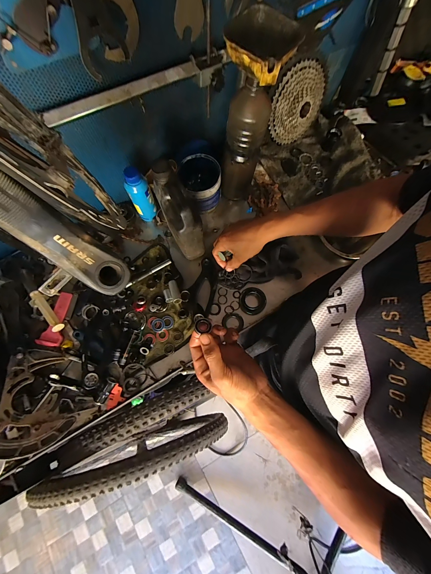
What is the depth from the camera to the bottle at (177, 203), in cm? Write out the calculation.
Edges: (154, 162), (201, 256)
Real size parallel to the image plane ~ 22.3 cm
Size in pixels = sqrt((201 - 154)**2 + (256 - 162)**2) = 105 px
Focal length ~ 230 px
Distance = focal length * real size / size in pixels = 230 * 22.3 / 105 = 48.8 cm
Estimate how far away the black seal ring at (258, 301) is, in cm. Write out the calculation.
Edges: (252, 287), (252, 315)
Real size parallel to the image plane ~ 6.5 cm
Size in pixels = 315 - 287 = 28 px
Distance = focal length * real size / size in pixels = 230 * 6.5 / 28 = 53.4 cm
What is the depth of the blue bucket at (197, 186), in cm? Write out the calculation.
Edges: (201, 153), (201, 212)
Real size parallel to the image plane ~ 14.6 cm
Size in pixels = 212 - 153 = 59 px
Distance = focal length * real size / size in pixels = 230 * 14.6 / 59 = 56.9 cm
